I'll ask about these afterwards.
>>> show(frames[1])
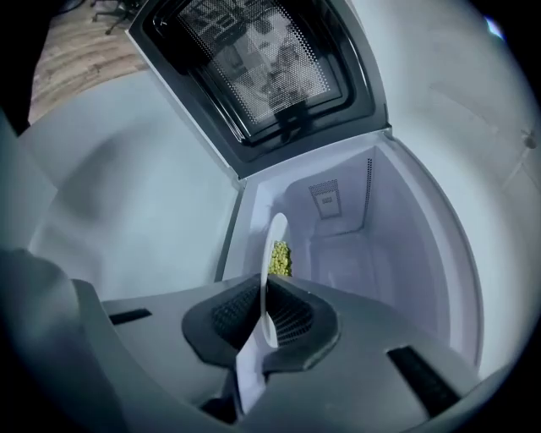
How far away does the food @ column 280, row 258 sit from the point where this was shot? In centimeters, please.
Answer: 14.9 centimetres
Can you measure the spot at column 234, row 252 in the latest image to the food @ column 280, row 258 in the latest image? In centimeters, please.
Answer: 5.8 centimetres
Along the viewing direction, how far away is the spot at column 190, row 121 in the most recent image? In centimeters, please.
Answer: 14.9 centimetres
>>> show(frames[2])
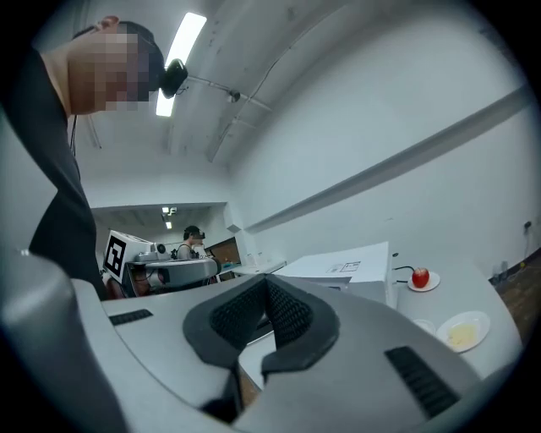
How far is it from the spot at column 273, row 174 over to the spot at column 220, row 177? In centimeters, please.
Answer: 155.6 centimetres
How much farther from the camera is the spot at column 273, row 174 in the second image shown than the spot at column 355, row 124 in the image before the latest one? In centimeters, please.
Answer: 176.7 centimetres
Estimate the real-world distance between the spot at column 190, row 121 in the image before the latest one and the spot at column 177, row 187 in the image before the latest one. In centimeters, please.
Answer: 10.8 centimetres
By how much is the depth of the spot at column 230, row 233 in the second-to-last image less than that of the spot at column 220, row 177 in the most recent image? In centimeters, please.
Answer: 266.7 centimetres
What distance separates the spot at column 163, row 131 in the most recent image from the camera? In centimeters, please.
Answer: 175.5 centimetres
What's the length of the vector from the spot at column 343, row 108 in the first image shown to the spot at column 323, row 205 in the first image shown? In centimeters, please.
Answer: 20.3 centimetres
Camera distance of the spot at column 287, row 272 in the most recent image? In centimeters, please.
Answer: 48.5 centimetres
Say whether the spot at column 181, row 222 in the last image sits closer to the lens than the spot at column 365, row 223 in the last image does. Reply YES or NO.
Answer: NO
